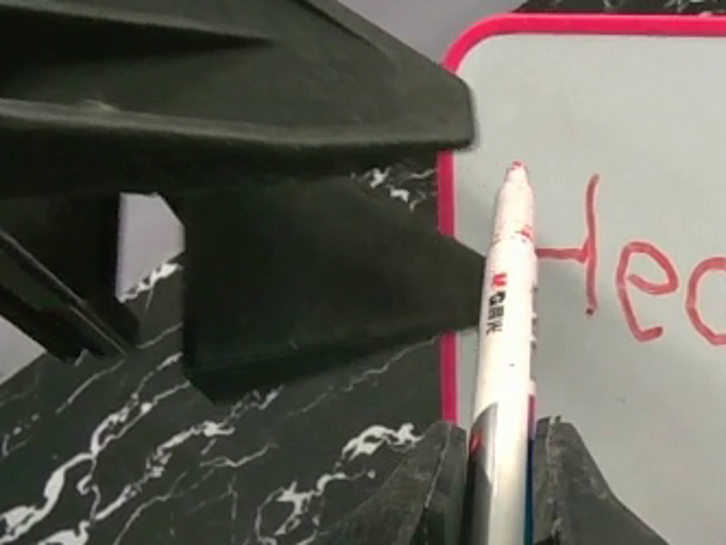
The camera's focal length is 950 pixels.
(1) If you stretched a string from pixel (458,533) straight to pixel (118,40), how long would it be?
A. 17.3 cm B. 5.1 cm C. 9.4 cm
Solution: C.
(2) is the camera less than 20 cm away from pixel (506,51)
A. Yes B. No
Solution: B.
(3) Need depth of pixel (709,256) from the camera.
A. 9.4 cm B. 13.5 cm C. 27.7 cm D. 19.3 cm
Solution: C.
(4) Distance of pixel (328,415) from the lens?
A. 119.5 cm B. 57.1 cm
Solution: B.
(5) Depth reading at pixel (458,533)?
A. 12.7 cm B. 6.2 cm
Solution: A.
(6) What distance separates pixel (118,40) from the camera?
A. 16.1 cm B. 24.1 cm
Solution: A.
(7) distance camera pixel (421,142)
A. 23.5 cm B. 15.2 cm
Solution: B.
